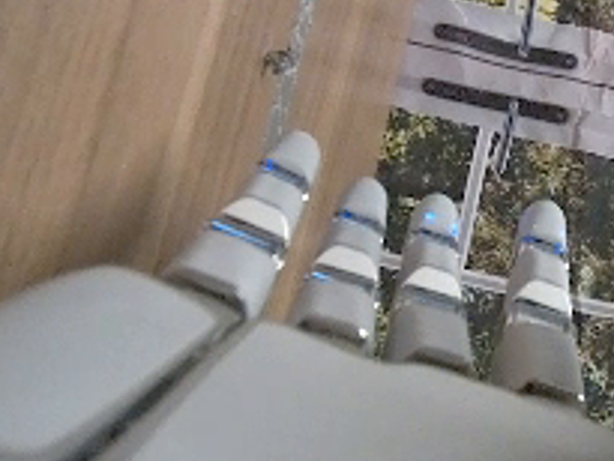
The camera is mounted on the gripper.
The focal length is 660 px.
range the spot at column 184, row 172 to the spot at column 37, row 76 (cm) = 7.4
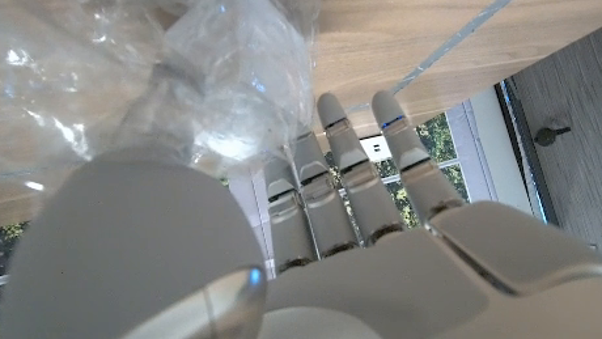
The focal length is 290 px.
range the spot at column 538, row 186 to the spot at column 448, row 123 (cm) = 125.5
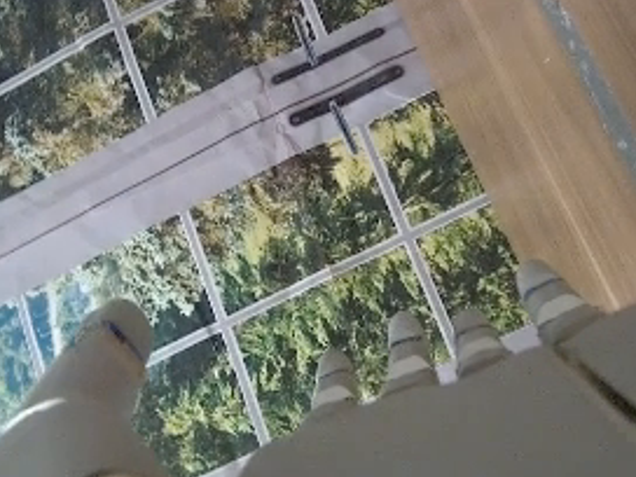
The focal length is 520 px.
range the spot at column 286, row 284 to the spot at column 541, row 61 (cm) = 30.7
